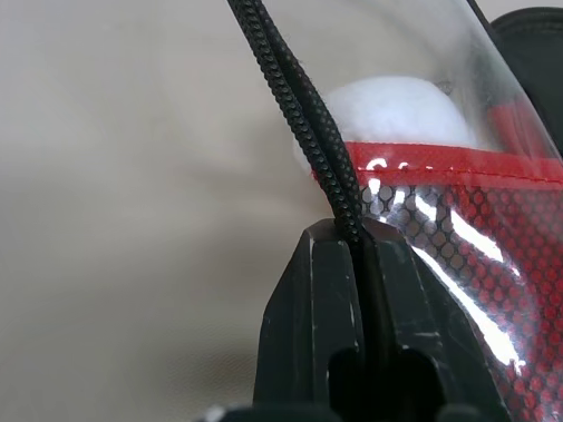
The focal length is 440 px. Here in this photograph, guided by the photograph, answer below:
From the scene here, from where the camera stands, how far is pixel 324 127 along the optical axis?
0.263 ft

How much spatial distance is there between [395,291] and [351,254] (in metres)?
0.013

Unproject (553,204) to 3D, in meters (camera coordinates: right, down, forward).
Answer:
(0.078, -0.002, 0.120)

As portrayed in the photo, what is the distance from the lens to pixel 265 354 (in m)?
0.062

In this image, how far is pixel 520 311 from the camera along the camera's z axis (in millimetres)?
104

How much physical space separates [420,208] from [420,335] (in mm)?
51

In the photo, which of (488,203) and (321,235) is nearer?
(321,235)

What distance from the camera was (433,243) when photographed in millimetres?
105

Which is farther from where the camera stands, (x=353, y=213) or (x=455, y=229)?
(x=455, y=229)

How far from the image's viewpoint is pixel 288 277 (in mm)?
71

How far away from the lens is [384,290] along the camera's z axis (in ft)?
0.215

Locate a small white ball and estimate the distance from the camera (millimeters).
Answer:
(392, 114), 119 millimeters

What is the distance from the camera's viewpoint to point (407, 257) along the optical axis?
7.1 centimetres

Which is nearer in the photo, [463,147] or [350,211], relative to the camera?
[350,211]

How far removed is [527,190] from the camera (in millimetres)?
119

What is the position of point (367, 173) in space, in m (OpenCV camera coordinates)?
(0.020, -0.009, 0.104)

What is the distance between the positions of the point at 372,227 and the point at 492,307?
45mm
